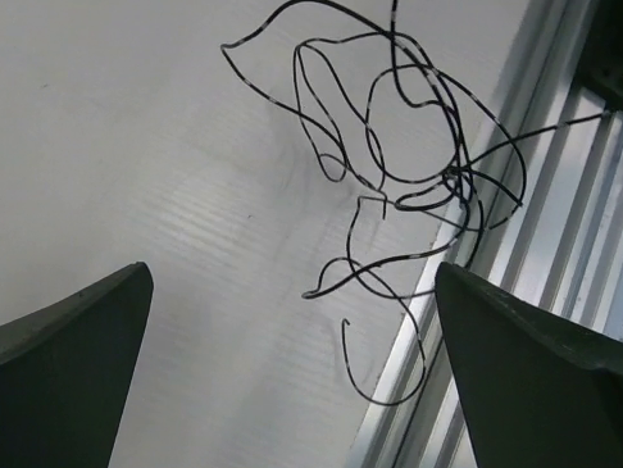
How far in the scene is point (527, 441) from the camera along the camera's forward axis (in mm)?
93

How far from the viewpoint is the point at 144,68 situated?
256 mm

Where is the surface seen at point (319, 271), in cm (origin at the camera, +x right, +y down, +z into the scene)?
(0.4, 2.0, 27.4)

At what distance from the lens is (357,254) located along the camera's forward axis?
0.282 m

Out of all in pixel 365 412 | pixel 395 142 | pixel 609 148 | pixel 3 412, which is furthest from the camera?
pixel 609 148

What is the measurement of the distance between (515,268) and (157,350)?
21.4cm

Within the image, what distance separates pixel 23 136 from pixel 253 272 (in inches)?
5.15

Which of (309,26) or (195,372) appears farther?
(309,26)

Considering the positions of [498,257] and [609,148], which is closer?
[498,257]

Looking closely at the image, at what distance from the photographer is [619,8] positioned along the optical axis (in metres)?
0.343

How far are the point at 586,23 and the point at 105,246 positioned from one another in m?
0.340

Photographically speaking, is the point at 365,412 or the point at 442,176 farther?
the point at 442,176

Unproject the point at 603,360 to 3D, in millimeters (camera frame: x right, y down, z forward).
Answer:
(45, 20, 79)

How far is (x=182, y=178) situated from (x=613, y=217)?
0.280m

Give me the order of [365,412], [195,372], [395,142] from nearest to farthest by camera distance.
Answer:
[195,372] → [365,412] → [395,142]

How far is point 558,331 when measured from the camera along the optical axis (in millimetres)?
94

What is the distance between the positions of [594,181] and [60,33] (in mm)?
333

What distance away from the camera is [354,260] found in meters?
0.281

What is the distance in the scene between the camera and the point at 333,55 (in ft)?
0.949

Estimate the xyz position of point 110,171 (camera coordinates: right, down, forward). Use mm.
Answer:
(-100, -31, 247)

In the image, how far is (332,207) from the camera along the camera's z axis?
11.02 inches

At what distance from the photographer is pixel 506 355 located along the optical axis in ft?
0.331

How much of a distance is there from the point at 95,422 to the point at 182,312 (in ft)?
0.471
